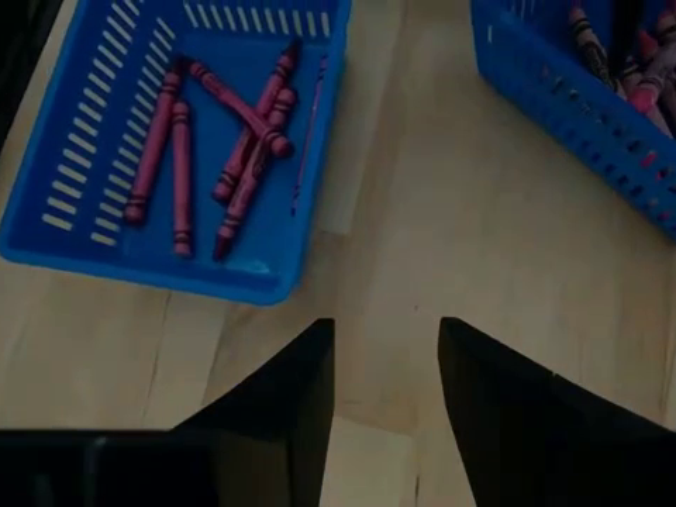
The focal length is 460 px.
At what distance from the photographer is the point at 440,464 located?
7.18 inches

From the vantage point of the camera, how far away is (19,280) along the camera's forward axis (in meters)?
0.23

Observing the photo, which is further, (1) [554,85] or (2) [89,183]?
(2) [89,183]

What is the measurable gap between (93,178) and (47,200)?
2.5 centimetres

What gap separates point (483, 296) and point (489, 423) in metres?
0.12

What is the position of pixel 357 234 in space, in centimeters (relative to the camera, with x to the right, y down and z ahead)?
(0.9, -0.9, 21.0)

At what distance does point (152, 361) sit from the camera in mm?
209

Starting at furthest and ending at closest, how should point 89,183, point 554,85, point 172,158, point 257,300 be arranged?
point 172,158 → point 89,183 → point 554,85 → point 257,300

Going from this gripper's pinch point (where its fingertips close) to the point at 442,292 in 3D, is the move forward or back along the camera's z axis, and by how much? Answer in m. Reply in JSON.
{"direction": "forward", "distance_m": 0.090}

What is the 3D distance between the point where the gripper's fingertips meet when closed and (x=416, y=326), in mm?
91

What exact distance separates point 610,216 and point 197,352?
0.629 ft

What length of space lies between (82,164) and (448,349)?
17.5 centimetres

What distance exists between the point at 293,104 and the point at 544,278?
140 millimetres

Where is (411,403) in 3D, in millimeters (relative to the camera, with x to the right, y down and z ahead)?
(31, 62, 189)

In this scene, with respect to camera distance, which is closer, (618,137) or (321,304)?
(618,137)

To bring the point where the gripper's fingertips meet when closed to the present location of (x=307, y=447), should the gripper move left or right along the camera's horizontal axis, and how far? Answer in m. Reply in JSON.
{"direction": "left", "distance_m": 0.017}

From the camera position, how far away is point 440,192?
0.21 meters

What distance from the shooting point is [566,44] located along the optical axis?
21.6cm

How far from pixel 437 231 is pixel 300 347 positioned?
0.13 meters

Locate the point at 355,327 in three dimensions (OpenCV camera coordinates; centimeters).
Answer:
(0.8, 3.2, 20.0)

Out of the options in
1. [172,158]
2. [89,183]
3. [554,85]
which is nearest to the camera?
[554,85]

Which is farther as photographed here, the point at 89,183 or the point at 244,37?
the point at 244,37

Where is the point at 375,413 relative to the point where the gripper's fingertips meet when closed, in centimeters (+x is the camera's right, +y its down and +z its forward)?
(0.3, 4.8, 8.2)

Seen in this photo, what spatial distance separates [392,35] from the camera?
232mm

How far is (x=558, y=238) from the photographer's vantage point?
19.7cm

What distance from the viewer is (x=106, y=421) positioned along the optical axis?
8.06 inches

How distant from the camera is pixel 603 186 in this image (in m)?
0.20
